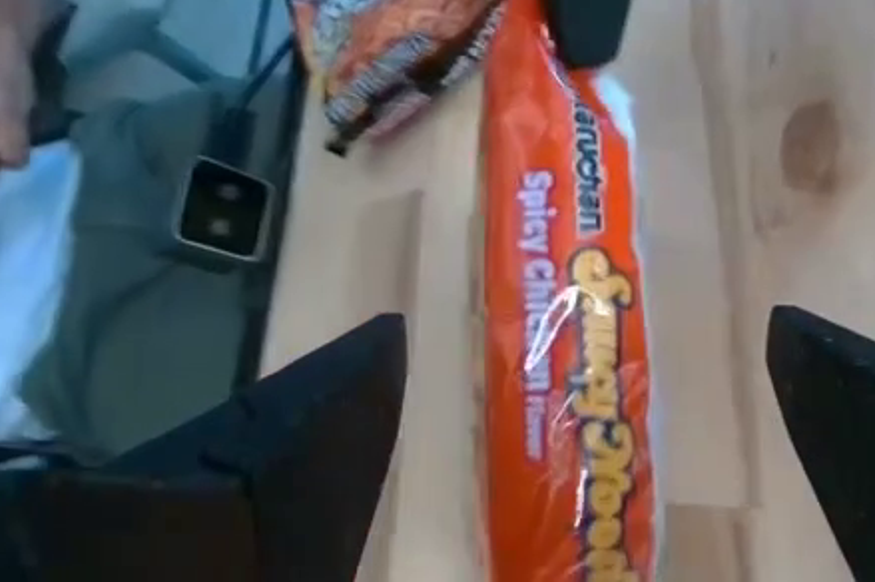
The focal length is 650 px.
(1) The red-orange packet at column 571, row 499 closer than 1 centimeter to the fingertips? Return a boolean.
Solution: false
